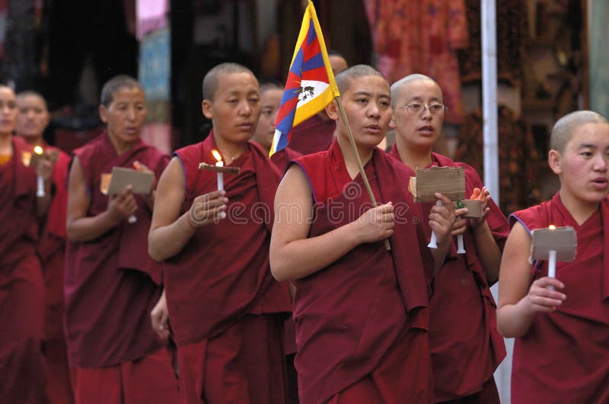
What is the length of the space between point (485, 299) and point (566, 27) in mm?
4037

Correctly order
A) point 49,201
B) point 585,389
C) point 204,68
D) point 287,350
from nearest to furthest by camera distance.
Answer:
point 585,389
point 287,350
point 49,201
point 204,68

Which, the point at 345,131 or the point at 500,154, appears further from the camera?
the point at 500,154

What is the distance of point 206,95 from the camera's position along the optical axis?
10.7 m

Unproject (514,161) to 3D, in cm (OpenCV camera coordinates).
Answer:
(125, -24, 1259)

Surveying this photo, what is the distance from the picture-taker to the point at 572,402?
25.1 ft

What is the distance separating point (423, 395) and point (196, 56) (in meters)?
9.45

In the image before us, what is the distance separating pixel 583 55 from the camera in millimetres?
12908

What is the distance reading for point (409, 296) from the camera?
7.89 meters

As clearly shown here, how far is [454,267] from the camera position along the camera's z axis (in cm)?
922

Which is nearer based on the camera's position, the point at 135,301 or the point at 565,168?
the point at 565,168

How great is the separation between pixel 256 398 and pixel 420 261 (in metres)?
2.23

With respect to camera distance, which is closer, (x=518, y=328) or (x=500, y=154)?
(x=518, y=328)

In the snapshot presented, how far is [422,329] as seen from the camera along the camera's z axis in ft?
26.5

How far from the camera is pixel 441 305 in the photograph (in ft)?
30.0

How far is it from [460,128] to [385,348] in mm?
5444

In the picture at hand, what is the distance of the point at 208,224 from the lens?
392 inches

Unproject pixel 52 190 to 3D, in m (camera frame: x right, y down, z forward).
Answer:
(-1.78, -0.08, 14.98)

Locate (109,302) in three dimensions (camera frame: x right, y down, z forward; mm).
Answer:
(-1149, 589, 12446)

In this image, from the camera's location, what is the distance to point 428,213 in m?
8.92

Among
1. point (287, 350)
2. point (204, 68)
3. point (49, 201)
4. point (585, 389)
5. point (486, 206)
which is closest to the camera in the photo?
point (585, 389)

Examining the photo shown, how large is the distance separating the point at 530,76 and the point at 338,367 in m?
5.37

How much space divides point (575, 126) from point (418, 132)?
148 cm
